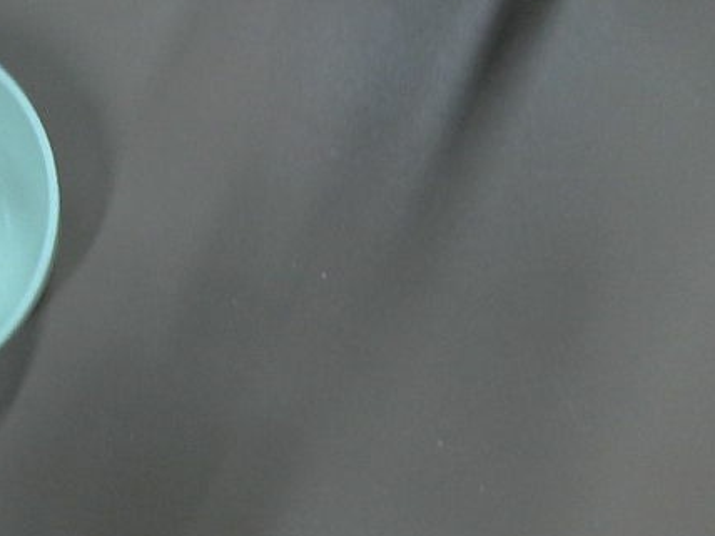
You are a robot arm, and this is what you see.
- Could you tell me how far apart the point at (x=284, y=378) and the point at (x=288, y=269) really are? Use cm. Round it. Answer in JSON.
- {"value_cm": 4}
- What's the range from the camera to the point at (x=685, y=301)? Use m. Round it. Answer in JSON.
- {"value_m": 0.34}
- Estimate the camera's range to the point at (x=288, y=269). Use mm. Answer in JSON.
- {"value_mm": 318}
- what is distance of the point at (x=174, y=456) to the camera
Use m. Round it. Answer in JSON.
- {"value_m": 0.30}
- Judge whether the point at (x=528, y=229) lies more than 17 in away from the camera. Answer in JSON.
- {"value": false}
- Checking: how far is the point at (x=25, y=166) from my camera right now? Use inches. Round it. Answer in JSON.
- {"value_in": 11}
